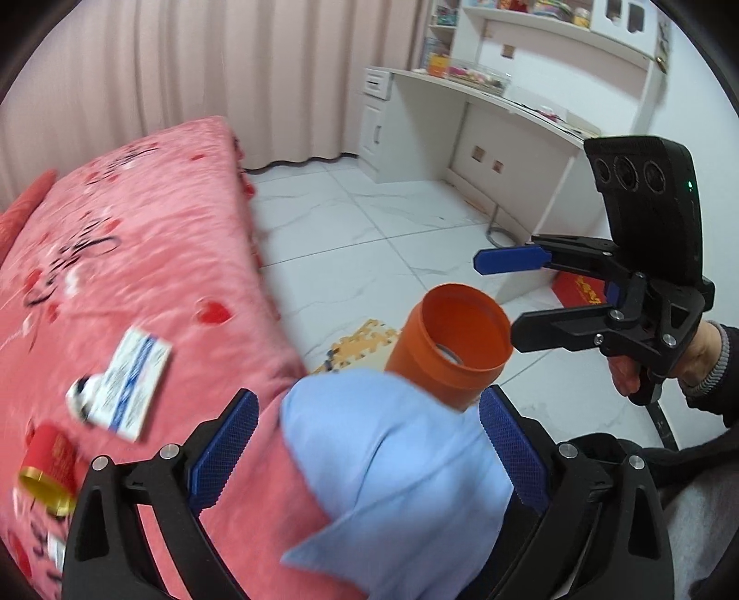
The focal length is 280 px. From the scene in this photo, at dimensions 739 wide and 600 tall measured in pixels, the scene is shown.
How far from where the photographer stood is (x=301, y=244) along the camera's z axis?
1.165m

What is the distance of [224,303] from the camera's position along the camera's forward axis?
1.040 feet

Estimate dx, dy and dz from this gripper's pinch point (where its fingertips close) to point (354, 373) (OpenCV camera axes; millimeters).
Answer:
(-12, 20, 147)

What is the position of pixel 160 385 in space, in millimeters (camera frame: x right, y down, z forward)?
(-208, 68, 227)

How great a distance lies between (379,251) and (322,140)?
1.020m

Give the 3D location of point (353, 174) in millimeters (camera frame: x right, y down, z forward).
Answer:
(-84, -905, 1641)

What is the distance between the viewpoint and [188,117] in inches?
40.59

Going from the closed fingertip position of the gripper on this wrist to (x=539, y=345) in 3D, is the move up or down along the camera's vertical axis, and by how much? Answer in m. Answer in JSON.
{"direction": "up", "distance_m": 0.023}

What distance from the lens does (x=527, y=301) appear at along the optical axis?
1117 mm

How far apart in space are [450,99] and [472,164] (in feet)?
1.456

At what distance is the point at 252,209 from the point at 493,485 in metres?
1.483

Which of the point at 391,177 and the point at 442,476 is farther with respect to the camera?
the point at 391,177

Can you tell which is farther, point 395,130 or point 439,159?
point 439,159

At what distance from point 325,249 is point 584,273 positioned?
3.582 ft

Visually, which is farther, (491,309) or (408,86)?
(408,86)

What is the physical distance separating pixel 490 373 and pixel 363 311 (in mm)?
582

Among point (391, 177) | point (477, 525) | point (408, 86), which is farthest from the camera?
point (391, 177)

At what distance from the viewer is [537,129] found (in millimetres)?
1012

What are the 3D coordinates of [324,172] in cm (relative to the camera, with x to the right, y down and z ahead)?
(-27.0, -92.6, 163.3)

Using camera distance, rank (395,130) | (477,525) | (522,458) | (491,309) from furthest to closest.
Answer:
(395,130)
(491,309)
(477,525)
(522,458)

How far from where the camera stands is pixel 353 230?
4.165ft

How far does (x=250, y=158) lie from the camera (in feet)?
4.825

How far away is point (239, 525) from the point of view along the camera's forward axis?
16.7 centimetres

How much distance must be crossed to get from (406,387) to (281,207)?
1.335m

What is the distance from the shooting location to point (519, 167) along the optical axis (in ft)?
4.054

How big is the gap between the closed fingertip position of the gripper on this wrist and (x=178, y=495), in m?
0.095

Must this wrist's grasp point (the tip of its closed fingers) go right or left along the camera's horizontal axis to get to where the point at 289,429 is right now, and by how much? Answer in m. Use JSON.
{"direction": "left", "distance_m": 0.072}
